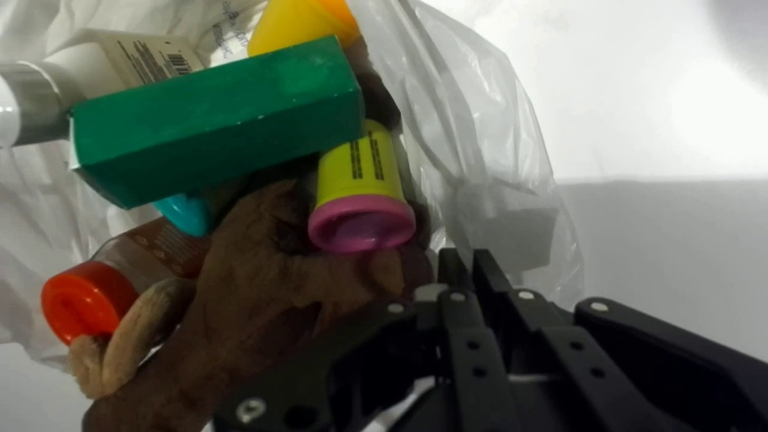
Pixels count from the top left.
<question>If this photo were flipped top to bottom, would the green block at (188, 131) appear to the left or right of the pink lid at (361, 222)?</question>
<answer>Left</answer>
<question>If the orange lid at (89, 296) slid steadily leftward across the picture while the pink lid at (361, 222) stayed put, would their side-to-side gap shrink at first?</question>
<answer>No</answer>
